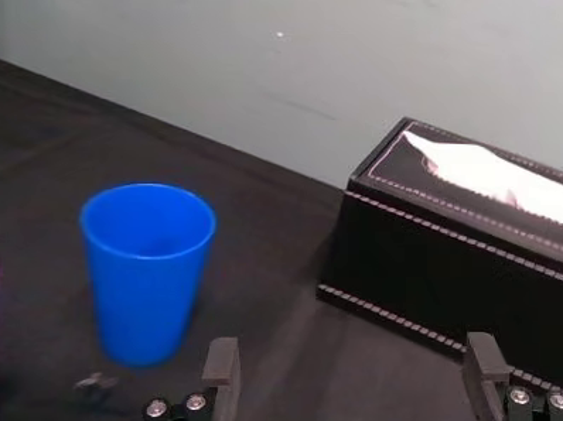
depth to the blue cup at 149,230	31.2 cm
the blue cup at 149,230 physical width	5.4 cm
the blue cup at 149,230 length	9.4 cm
